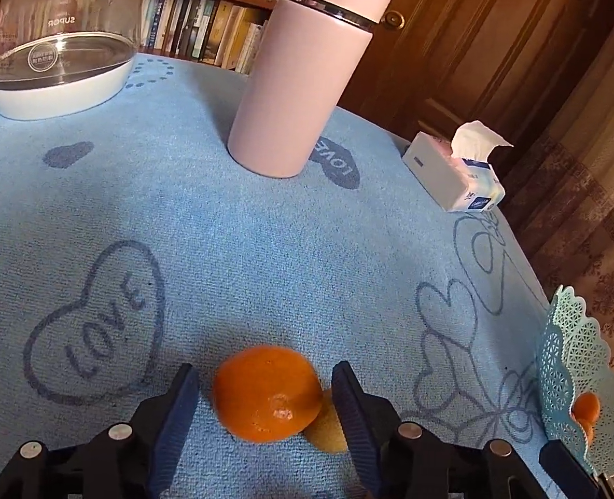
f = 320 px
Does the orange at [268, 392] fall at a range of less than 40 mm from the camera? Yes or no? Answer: No.
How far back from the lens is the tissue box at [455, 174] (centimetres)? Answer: Approximately 31.6 cm.
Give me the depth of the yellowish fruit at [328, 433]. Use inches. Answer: Approximately 4.4 in.
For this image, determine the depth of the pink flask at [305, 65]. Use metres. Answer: Approximately 0.171 m.
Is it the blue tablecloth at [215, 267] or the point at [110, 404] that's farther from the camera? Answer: The blue tablecloth at [215, 267].
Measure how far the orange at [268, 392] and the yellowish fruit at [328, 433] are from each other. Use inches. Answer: Approximately 1.4 in.
